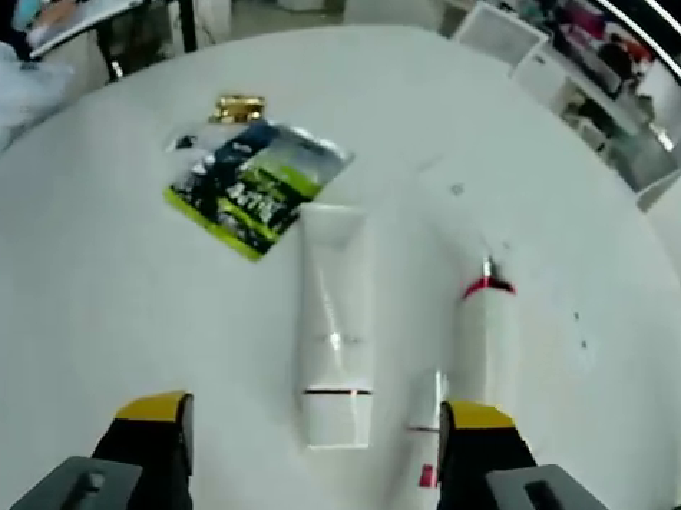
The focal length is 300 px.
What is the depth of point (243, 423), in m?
0.17
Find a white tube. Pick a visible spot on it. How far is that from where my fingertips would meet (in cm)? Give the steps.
Where the fingertips would meet: at (332, 385), depth ≈ 12.8 cm
White tube: at (334, 345), depth ≈ 17.9 cm
Forward = object depth - fingertip depth = 17.9 - 12.8 = 5.1 cm
Right of the fingertips ≈ 0.6 cm
Down from the fingertips ≈ -0.4 cm
Straight-line distance = √(forward² + right² + down²) = √(5.1² + 0.6² + (-0.4)²) = 5.2 cm
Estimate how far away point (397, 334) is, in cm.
21.1
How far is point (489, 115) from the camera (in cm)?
40.4
